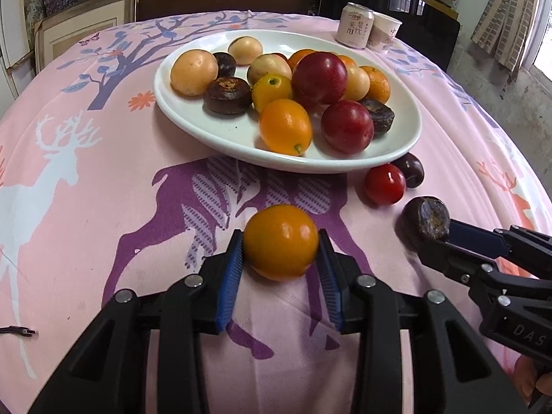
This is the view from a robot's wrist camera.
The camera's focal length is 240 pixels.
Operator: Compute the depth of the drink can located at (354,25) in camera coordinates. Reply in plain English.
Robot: The distance between the camera and the drink can located at (354,25) comes out to 36.5 centimeters.
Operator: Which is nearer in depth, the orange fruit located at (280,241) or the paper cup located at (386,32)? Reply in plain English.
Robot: For the orange fruit located at (280,241) versus the paper cup located at (386,32), closer to the camera is the orange fruit.
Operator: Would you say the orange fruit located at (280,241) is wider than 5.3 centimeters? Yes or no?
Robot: no
